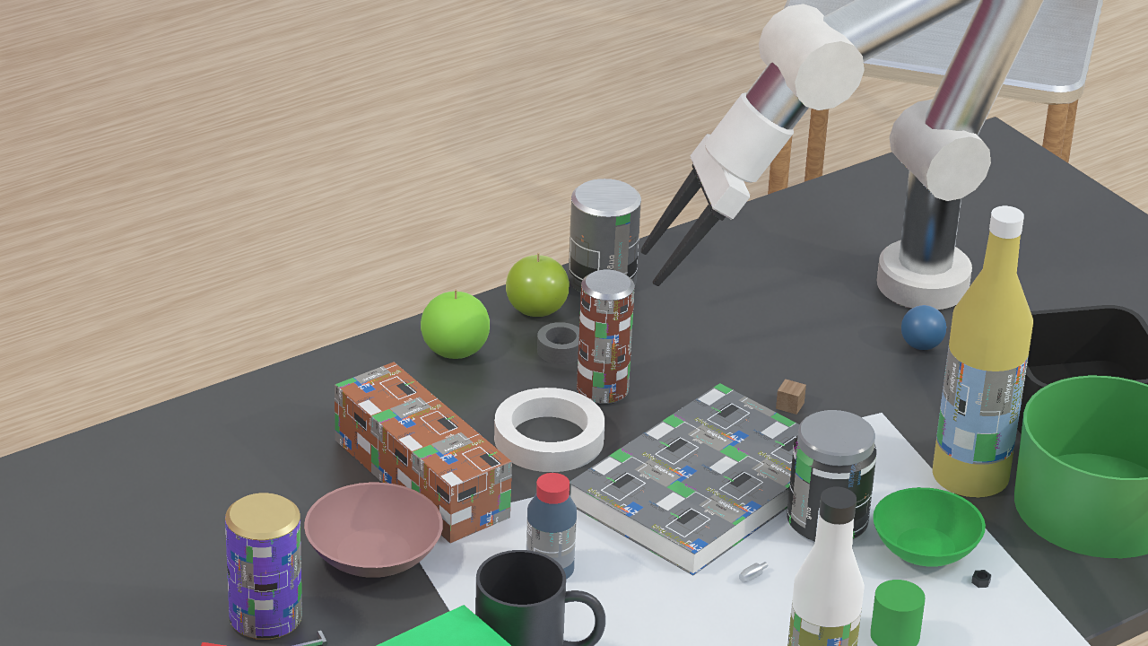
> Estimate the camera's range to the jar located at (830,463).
8.7 ft
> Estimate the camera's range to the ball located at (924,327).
9.7 ft
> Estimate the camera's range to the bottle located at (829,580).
7.9 ft
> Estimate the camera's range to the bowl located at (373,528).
8.8 ft
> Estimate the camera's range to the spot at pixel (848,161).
15.2 ft
